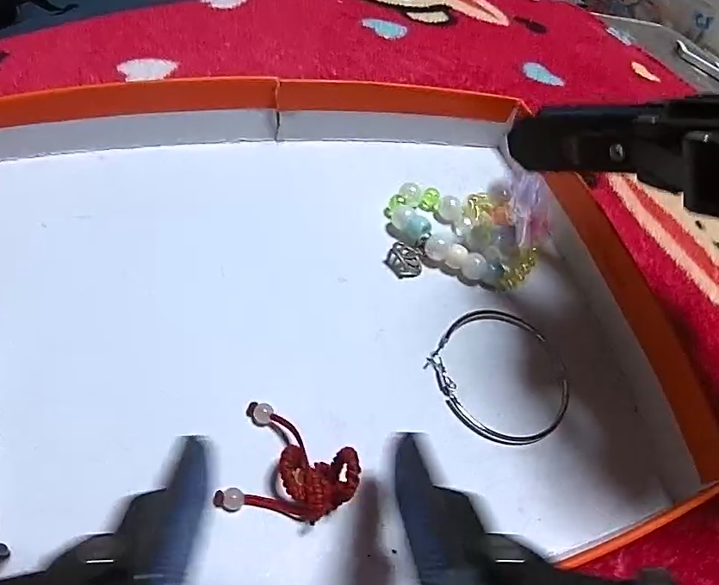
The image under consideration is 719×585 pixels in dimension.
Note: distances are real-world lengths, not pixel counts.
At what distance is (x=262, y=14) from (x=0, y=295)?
0.922 feet

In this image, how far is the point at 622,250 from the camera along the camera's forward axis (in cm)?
20.9

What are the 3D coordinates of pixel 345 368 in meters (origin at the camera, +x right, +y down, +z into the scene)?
(-0.005, 0.026, 0.179)

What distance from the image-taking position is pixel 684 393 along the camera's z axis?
17.6 cm

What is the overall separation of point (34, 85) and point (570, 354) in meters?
0.314

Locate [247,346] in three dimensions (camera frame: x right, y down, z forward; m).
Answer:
(-0.038, 0.018, 0.175)

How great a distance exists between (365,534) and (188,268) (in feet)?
0.375

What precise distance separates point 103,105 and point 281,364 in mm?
145

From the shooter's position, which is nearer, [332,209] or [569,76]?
[332,209]

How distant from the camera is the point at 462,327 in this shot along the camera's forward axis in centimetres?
20.0

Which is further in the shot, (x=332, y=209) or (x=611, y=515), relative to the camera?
(x=332, y=209)

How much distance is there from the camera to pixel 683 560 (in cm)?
15.8

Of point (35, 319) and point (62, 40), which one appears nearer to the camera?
point (35, 319)

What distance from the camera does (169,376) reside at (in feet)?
0.533

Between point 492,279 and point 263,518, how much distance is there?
0.430 feet

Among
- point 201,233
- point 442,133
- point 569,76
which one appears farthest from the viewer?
point 569,76

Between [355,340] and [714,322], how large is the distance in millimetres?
206

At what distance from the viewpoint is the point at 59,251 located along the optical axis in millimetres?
182

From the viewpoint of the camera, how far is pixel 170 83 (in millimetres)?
212

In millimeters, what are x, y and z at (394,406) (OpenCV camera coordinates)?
(12, 38, 174)

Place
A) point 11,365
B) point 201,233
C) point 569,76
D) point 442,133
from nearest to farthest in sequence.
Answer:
point 11,365
point 201,233
point 442,133
point 569,76

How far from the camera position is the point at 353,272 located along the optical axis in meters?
0.205

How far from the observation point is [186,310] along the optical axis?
179mm
